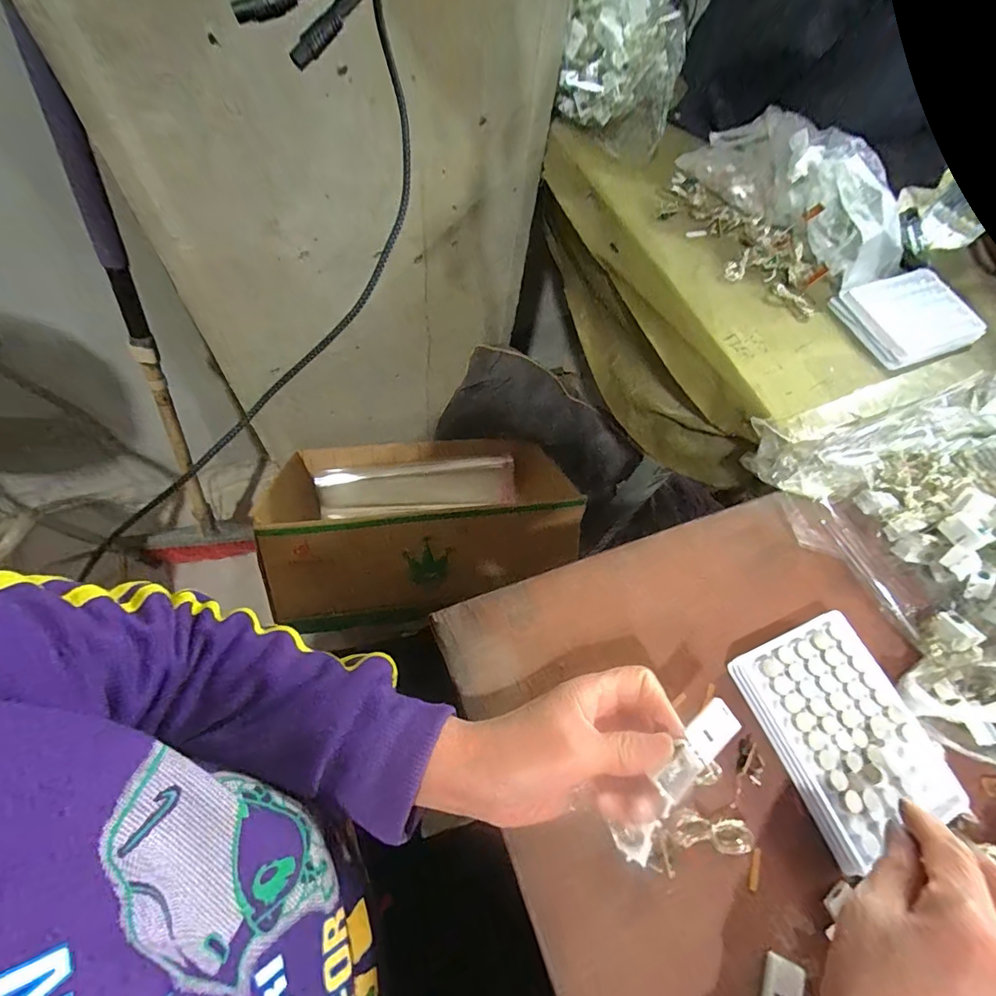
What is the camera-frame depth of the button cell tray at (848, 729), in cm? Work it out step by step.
Opposite edges: (744, 652), (869, 872)
Real size across the view ~ 16.5 cm
Size in the image = sqrt((869 - 744)**2 + (872 - 652)**2) = 253 px
Focal length ~ 470 px
Depth = focal length * real size / size in the image = 470 * 16.5 / 253 = 30.7 cm
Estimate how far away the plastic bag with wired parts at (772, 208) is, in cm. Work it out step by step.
Opposite edges: (700, 230), (872, 149)
Real size across the view ~ 19.3 cm
Size in the image = sqrt((872 - 700)**2 + (230 - 149)**2) = 190 px
Depth = focal length * real size / size in the image = 470 * 19.3 / 190 = 47.7 cm
